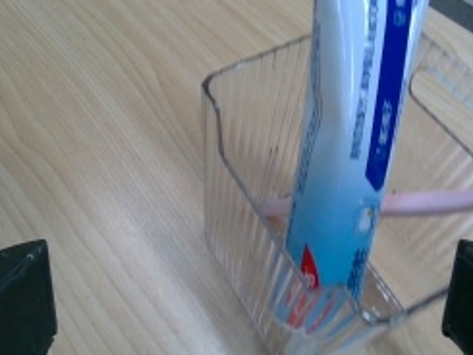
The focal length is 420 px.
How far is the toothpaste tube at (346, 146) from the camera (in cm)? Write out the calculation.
Physical size ≈ 3.4 cm
Edge pixels: (302, 141), (392, 152)
Size in the image = √((392 − 302)² + (152 − 141)²) = 91 px
Distance from the camera = focal length × physical size ÷ size in the image = 420 × 3.4 ÷ 91 = 15.7 cm
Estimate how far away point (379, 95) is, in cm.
15.0
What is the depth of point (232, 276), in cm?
22.1
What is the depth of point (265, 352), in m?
0.21
